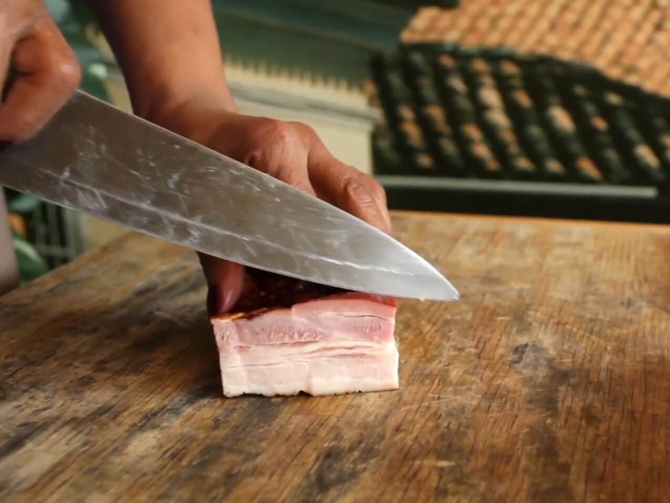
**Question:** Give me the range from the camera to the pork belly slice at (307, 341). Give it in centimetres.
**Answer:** 57.2 centimeters

